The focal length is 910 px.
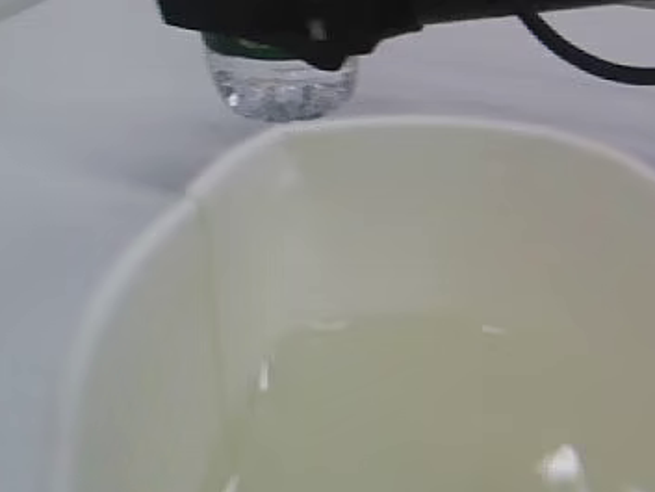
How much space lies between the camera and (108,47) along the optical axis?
509mm

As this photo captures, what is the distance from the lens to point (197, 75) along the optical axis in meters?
0.47

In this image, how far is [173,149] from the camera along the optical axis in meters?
0.41

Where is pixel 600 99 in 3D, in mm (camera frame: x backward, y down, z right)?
(-416, -68, 126)

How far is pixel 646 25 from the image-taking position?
0.48 metres

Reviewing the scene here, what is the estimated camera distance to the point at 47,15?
55.5 cm

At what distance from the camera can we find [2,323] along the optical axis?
0.31 meters

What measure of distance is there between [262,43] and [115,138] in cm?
13.1

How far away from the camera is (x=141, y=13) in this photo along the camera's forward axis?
0.55m

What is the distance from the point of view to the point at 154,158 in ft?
1.31

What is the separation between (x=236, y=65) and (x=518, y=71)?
0.17 m

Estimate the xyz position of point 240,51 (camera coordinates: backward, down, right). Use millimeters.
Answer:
(-334, -69, -30)

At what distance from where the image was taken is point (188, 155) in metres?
0.40

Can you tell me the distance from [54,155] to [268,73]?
0.12 m

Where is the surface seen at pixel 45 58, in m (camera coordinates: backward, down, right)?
(-0.500, -0.096, -0.144)

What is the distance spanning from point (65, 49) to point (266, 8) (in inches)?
9.72
